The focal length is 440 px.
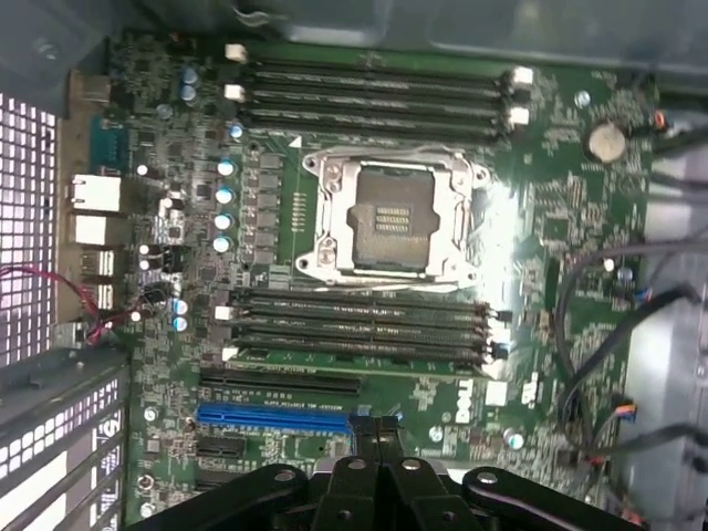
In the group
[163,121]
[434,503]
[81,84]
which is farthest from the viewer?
[163,121]

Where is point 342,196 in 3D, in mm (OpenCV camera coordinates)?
(-6, -40, 236)

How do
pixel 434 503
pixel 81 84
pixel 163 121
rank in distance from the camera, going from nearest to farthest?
pixel 434 503, pixel 81 84, pixel 163 121

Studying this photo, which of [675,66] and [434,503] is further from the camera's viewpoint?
[675,66]

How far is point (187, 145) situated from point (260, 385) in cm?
13.8

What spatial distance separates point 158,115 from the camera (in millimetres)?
238

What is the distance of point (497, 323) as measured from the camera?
0.806ft

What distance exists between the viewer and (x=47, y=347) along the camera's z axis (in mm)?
207

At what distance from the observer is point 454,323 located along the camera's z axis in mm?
245

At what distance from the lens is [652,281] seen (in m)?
0.224

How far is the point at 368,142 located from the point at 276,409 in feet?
0.524

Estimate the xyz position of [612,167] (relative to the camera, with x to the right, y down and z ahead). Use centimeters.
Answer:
(14.6, -5.8, 24.3)

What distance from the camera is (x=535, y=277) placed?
24.7 cm

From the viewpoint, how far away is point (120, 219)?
228 mm

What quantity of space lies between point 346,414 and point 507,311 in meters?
0.109

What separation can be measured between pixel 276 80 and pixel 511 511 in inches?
8.80

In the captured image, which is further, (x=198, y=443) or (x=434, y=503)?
(x=198, y=443)

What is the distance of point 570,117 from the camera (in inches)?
9.48

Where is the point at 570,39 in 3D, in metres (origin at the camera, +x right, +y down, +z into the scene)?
(0.108, -0.116, 0.215)

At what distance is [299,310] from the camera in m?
0.243

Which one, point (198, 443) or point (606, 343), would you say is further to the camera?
point (198, 443)

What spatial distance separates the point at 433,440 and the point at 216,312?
0.471 feet

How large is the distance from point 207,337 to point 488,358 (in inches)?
6.29
